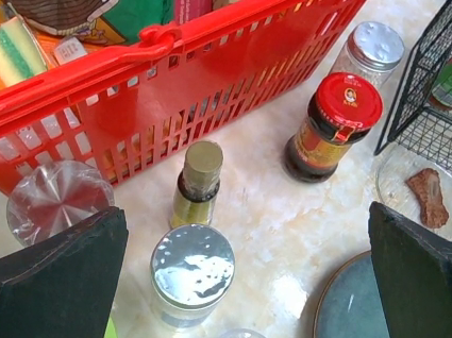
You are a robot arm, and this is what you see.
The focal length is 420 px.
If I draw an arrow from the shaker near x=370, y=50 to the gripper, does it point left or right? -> Left.
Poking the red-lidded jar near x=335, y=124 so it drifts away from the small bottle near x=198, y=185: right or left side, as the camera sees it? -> Left.
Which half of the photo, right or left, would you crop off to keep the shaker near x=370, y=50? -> Left.
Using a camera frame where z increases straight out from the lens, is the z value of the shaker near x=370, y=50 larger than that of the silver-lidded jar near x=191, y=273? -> Yes.
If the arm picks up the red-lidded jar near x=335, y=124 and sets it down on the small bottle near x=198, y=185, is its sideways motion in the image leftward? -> Yes.
